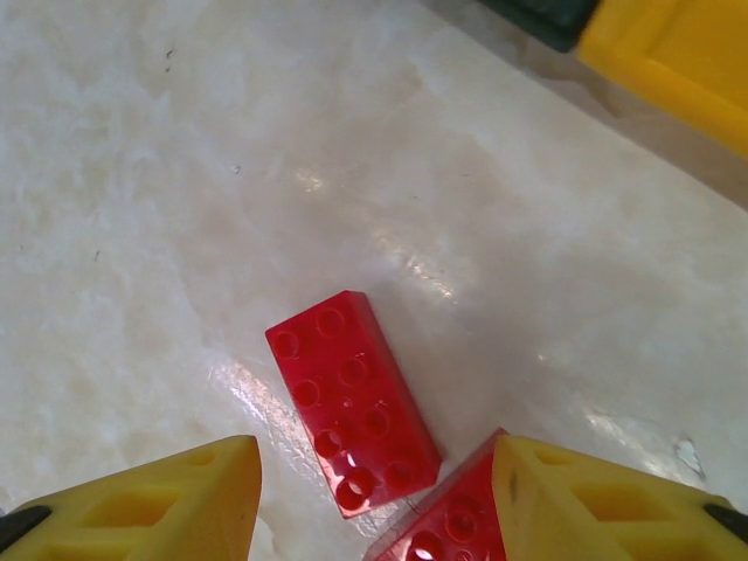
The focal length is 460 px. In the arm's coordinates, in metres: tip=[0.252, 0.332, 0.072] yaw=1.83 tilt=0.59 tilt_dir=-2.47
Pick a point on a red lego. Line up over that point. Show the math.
Red lego: at (375, 449)
Where the gripper would land: (414, 417)
Error right in the picture ≈ -0.012 m
Error up in the picture ≈ -0.009 m
Picture right, in the arm's axes = (cos(yaw), sin(yaw)) = (cos(1.83), sin(1.83)) = (-0.256, 0.967)
Picture up, in the arm's axes = (-sin(yaw), cos(yaw)) = (-0.967, -0.256)
Move = error right × picture right + error up × picture up = -0.012 × (-0.256, 0.967) + (-0.009) × (-0.967, -0.256) = (0.012, -0.009) m
Target = tip + move = (0.252, 0.332) + (0.012, -0.009) = (0.264, 0.323) m
Distance to move = √(0.012² + (-0.009)²) = 0.015 m
Lined up to begin with (within 0.02 m)? 0.015 < 0.02, so yes
